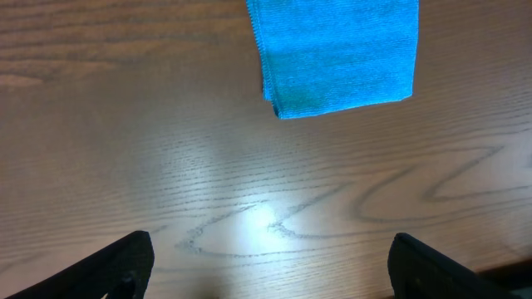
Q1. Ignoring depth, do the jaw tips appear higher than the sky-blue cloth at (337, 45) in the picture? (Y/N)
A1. N.

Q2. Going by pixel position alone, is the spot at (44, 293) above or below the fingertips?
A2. Below.

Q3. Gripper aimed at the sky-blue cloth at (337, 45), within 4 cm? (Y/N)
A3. N.

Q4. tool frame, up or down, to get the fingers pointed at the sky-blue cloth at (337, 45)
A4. Up.

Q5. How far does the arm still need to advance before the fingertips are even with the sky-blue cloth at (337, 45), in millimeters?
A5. 198 mm.

